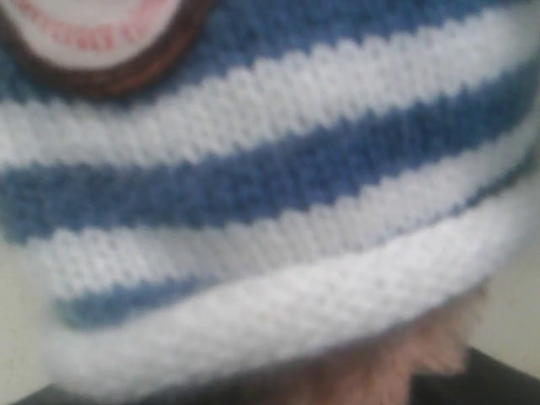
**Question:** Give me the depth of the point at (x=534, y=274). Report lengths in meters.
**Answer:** 0.155 m from the camera.

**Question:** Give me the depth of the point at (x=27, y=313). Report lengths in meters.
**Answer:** 0.269 m from the camera.

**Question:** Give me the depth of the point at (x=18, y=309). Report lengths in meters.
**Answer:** 0.270 m from the camera.

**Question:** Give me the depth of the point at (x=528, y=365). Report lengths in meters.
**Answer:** 0.169 m from the camera.

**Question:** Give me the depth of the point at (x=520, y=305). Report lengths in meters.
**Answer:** 0.161 m from the camera.

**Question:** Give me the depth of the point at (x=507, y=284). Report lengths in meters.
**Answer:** 0.159 m from the camera.

